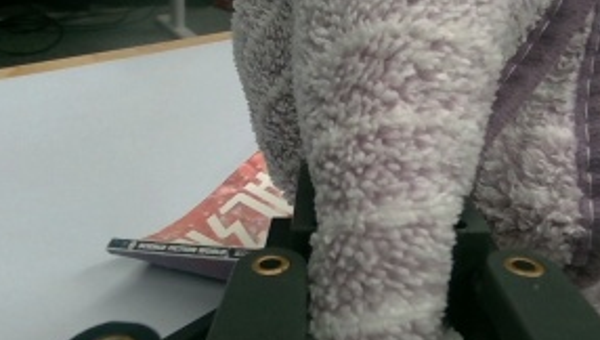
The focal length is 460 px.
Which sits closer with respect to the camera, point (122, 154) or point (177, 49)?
point (122, 154)

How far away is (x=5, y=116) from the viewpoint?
333 millimetres

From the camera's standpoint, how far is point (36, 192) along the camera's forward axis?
282 mm

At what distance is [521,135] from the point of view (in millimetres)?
95

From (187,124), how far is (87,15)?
1886mm

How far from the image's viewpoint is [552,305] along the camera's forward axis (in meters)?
0.06

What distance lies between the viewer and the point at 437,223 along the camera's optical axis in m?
0.07

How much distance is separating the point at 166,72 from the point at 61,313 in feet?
0.82

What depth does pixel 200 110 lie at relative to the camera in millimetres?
377

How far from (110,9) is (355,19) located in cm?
224.3

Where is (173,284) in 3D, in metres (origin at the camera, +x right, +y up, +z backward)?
(-0.066, -0.060, -0.244)

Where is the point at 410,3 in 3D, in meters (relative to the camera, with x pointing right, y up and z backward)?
(0.016, 0.025, -0.066)

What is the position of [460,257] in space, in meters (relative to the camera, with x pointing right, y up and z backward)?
(0.028, -0.015, -0.077)

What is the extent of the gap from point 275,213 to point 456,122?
0.736 ft

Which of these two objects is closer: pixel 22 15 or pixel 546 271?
pixel 546 271

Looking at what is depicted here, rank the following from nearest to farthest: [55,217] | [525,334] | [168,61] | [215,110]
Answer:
[525,334] → [55,217] → [215,110] → [168,61]

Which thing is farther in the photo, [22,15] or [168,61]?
[22,15]

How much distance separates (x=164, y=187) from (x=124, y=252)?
0.07 m

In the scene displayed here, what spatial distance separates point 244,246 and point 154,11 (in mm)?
2075

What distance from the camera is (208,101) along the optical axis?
0.39 meters

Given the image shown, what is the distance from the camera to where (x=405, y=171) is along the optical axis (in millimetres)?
66

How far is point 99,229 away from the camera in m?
0.27

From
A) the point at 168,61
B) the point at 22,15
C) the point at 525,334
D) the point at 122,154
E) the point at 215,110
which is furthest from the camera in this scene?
the point at 22,15
